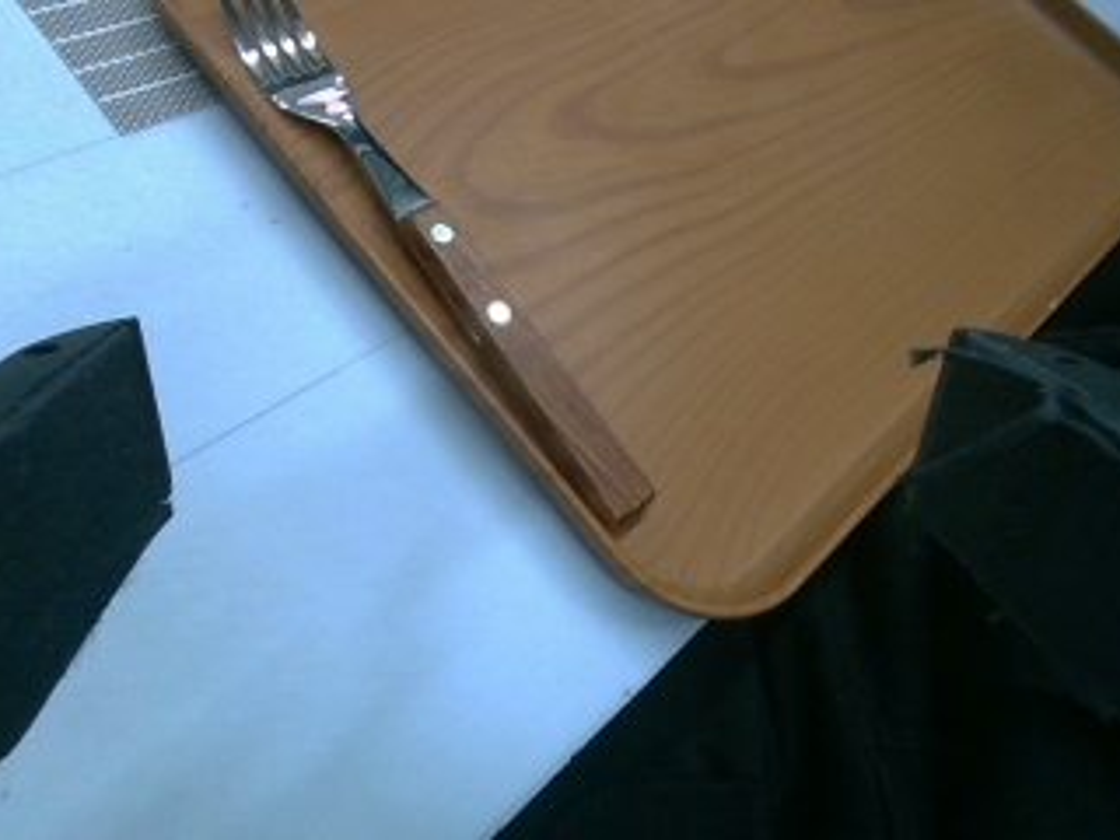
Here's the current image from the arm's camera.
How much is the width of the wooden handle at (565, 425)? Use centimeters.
around 1.6 cm
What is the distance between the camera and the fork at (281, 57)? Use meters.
around 0.225 m
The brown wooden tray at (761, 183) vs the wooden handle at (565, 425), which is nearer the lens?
the wooden handle
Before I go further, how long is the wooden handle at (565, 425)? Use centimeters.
around 10.0 cm
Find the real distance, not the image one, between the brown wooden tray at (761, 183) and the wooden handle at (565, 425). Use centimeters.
around 13.0 cm
